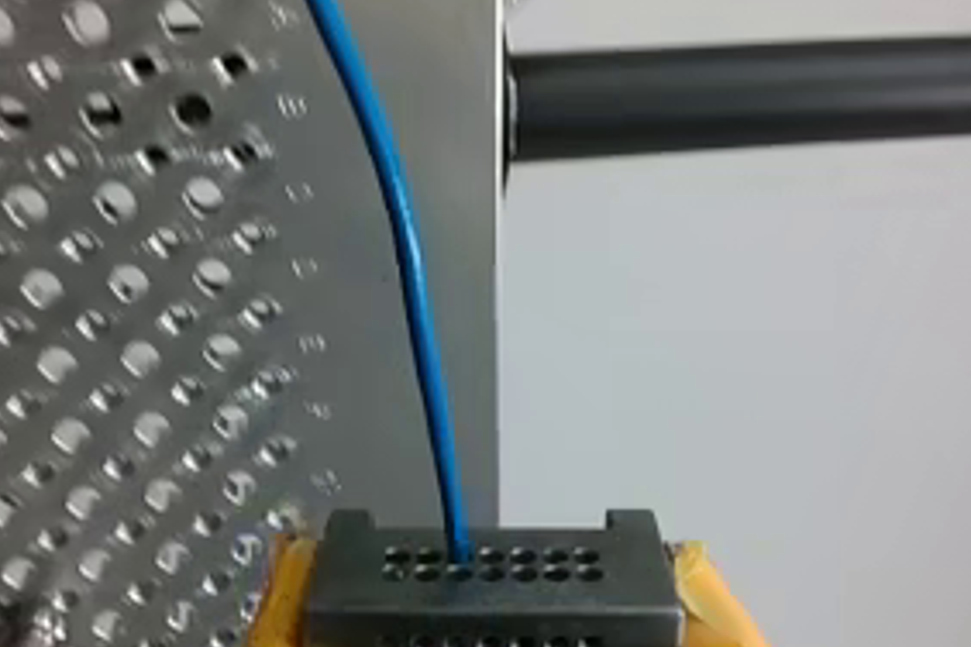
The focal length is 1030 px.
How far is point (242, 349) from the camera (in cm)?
26.6
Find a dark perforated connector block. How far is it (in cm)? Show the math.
Location: (556, 614)
Edges: (308, 598), (676, 598)
Span in the image = 676 − 308 = 368 px
Actual span ≈ 4.0 cm
Depth = focal length × actual span / span in the image = 1030 × 4.0 / 368 = 11.2 cm
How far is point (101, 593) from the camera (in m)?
0.29
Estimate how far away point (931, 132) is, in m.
0.30
